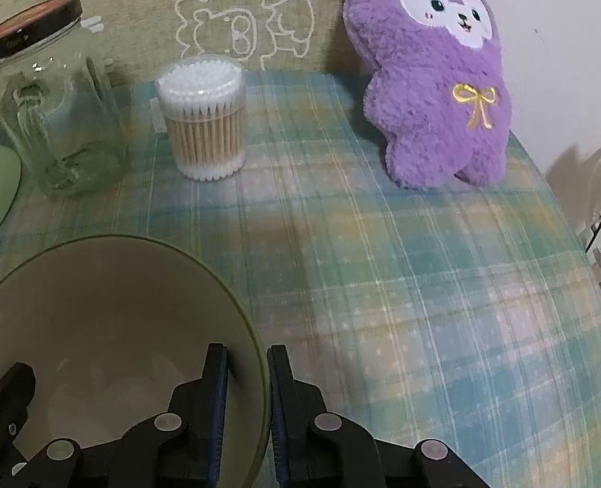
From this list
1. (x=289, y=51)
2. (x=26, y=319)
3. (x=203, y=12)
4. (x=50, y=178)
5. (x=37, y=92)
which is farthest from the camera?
(x=289, y=51)

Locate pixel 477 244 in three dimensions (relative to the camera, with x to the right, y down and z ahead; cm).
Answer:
(13.0, -0.2, 23.0)

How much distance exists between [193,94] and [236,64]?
0.140 ft

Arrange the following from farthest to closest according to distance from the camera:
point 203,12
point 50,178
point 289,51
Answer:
point 289,51 → point 203,12 → point 50,178

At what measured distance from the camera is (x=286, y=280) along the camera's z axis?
198 mm

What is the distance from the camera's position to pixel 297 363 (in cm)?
17.2

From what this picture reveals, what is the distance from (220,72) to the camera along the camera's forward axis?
0.192 metres

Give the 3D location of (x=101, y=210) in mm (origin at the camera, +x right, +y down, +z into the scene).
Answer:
(-138, -25, 214)

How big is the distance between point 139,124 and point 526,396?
0.360m

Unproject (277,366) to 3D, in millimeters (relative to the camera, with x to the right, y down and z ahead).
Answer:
(-6, 37, 101)

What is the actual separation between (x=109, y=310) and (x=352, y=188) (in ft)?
0.580

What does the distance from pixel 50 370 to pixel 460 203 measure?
287 mm

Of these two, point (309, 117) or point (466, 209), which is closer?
point (466, 209)

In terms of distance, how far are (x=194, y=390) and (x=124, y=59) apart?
30.8 cm

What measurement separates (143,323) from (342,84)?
283mm

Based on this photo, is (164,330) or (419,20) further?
(419,20)

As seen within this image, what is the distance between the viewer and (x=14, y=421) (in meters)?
0.083

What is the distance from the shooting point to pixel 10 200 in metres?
0.210

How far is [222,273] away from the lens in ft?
0.645

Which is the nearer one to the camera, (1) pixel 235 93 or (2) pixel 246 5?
(1) pixel 235 93

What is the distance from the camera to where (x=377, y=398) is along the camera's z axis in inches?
6.52

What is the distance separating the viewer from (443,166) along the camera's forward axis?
0.755 ft

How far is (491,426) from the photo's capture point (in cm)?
15.9
